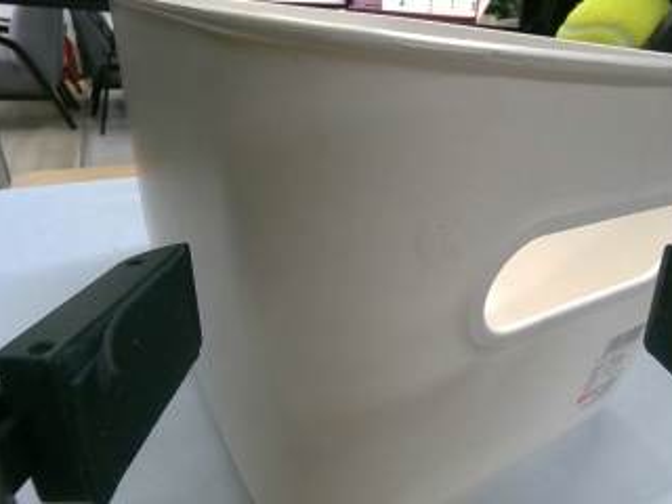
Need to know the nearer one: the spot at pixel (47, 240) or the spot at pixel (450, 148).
Looks like the spot at pixel (450, 148).
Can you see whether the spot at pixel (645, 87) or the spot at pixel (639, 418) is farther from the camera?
The spot at pixel (639, 418) is further.
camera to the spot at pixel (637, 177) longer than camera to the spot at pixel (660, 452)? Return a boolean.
False
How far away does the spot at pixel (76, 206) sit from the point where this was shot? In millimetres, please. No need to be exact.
Depth: 385 millimeters.
